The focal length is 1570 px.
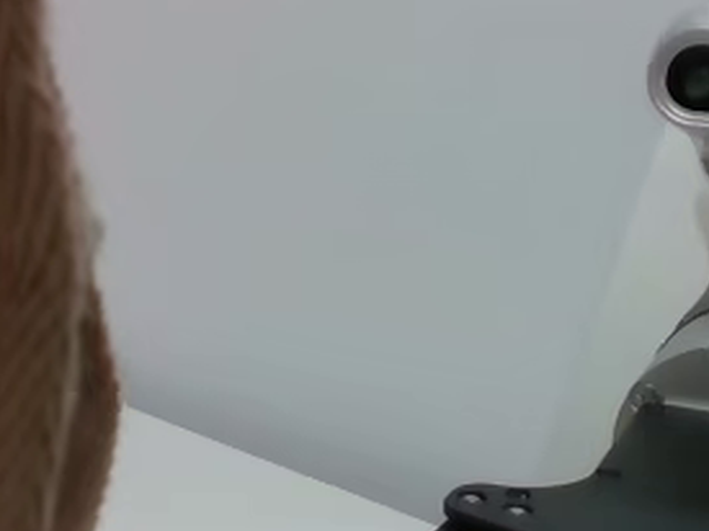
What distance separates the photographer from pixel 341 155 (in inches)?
33.42

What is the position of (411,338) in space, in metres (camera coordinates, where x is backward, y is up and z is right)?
(-0.852, -0.040, 0.031)

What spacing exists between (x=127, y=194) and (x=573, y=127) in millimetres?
246

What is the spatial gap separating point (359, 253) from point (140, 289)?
12.6cm

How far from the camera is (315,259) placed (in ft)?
2.81

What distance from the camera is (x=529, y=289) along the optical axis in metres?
0.84

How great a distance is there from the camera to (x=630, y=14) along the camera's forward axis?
2.660 feet

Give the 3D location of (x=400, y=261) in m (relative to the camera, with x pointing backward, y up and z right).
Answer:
(-0.849, 0.002, 0.025)

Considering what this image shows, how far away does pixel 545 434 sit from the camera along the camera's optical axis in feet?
2.78

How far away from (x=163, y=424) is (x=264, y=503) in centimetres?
12.4

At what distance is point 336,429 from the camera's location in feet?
2.83

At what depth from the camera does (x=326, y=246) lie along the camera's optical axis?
856mm

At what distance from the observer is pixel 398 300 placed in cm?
85.2

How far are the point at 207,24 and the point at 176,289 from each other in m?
0.15

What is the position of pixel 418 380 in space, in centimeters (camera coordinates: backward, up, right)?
(-85.4, -6.3, 3.5)

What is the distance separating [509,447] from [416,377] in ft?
0.21

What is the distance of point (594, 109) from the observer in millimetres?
820

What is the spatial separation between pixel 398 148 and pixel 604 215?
114mm
